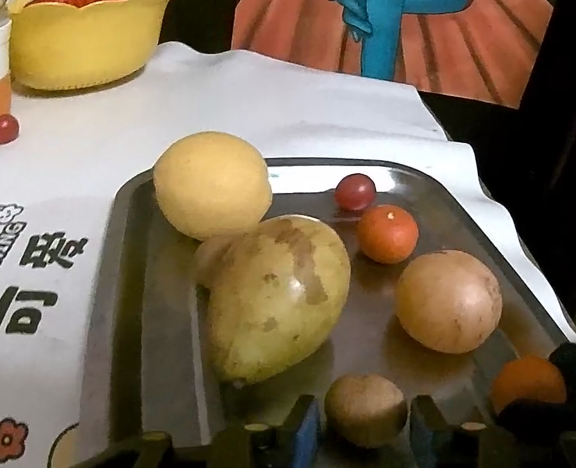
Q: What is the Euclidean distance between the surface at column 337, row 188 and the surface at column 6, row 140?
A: 27.9cm
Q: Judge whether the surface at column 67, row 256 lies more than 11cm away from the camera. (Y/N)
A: Y
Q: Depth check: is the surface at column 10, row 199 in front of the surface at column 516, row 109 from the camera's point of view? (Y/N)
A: Y
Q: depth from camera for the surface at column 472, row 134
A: 94.2cm
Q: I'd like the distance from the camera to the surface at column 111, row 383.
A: 16.2cm
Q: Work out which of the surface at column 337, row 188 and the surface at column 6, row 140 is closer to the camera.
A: the surface at column 337, row 188
